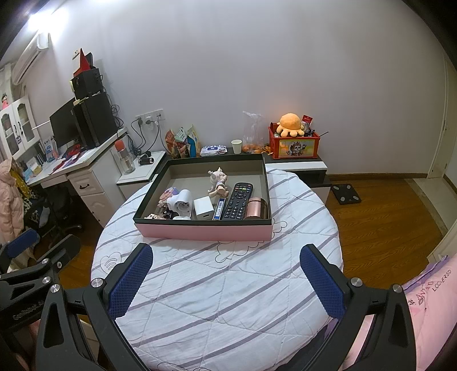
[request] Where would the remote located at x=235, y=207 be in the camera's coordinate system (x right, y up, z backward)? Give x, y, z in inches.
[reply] (0.9, -1.0, -14.7)
